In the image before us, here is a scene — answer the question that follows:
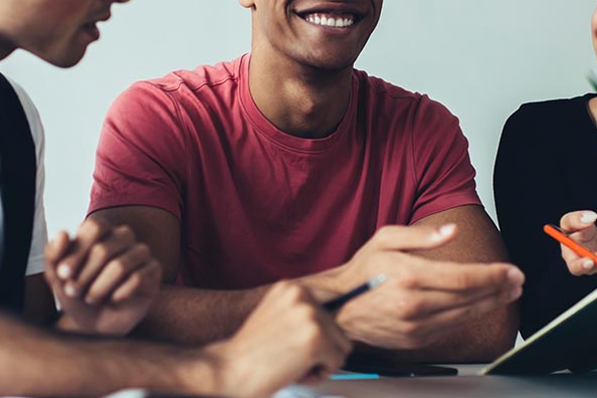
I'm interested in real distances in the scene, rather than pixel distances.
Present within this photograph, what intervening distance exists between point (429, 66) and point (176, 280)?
2.35 meters

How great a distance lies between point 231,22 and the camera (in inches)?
145

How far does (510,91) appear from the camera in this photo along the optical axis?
4.10 metres

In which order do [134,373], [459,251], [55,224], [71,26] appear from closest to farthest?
[134,373] < [71,26] < [459,251] < [55,224]

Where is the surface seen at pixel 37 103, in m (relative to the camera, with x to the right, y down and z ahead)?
(-0.84, -0.31, 3.45)

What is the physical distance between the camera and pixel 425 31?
157 inches

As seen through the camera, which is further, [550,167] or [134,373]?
[550,167]

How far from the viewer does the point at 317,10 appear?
1989mm

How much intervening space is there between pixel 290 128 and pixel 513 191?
1.44ft

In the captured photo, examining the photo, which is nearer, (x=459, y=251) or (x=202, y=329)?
(x=202, y=329)

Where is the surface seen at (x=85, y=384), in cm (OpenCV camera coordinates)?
(-18, 16, 94)

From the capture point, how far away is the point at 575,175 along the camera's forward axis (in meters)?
2.07

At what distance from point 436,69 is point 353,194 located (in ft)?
6.95

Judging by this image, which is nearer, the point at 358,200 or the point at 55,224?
the point at 358,200

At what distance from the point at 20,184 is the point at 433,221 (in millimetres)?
788

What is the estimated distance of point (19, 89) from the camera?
1.58 meters

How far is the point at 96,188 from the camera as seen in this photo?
1.84m

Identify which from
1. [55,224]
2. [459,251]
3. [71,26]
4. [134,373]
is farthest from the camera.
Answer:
[55,224]

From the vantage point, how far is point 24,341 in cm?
95

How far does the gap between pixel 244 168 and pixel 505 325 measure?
560 millimetres

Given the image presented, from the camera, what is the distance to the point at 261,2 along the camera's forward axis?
206cm

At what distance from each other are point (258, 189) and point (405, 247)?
74cm

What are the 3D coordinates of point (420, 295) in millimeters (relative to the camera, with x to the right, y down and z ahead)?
(130, 103, 1155)
